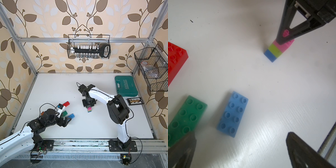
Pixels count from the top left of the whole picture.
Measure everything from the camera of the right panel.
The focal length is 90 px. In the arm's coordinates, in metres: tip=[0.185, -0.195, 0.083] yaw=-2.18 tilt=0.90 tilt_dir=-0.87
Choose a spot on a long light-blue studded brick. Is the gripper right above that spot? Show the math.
Long light-blue studded brick: at (233, 114)
Going straight down, the gripper lands at: (230, 133)
Gap right in the image ≈ 0.004 m
Gap up in the image ≈ 0.026 m
Image right, in the arm's axes = (cos(yaw), sin(yaw)) = (cos(-2.18), sin(-2.18)) = (-0.572, -0.820)
Image up, in the arm's axes = (-sin(yaw), cos(yaw)) = (0.820, -0.572)
Move = gap right · image right + gap up · image up = 0.004 · (-0.572, -0.820) + 0.026 · (0.820, -0.572) = (0.019, -0.018) m
Goal = tip + move = (0.185, -0.195) + (0.019, -0.018) = (0.204, -0.213) m
Distance to move = √(0.019² + (-0.018)²) = 0.026 m
Lined up (within 0.02 m)? 0.026 ≥ 0.02, so no
